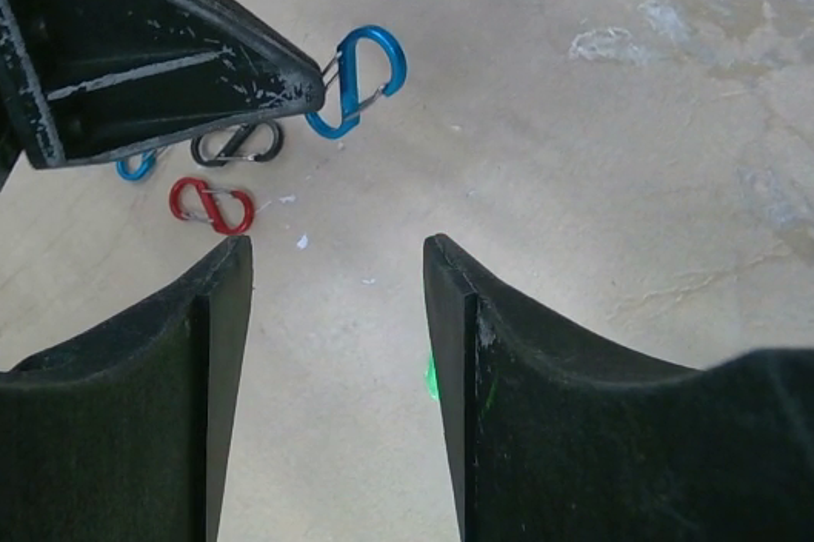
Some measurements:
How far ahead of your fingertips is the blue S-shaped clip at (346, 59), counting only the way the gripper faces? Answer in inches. 2.5 in
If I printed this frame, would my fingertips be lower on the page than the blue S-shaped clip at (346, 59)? yes
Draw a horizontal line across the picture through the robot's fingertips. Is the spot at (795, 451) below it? yes
